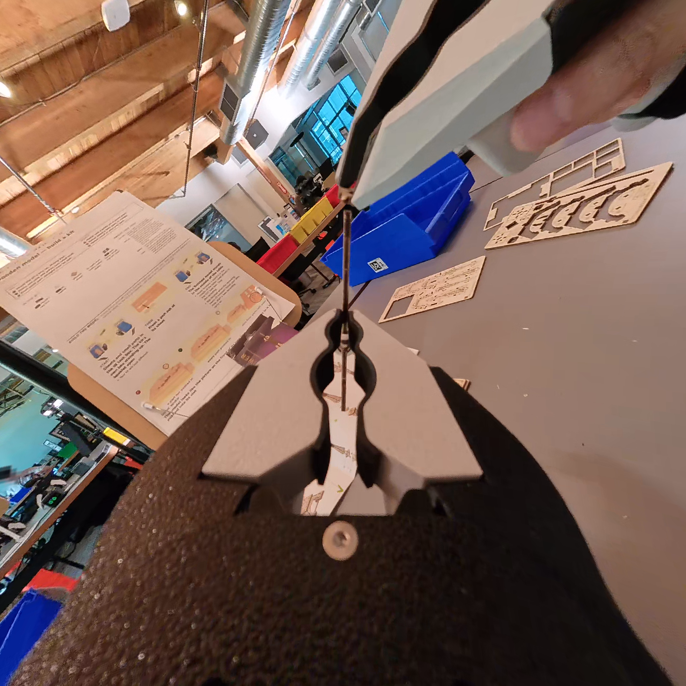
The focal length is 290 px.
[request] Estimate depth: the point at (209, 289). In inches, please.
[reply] 20 inches
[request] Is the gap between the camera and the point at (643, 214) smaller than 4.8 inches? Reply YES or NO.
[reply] NO
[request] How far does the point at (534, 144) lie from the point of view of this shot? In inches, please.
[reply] 4 inches
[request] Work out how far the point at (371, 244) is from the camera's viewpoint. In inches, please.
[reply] 22 inches
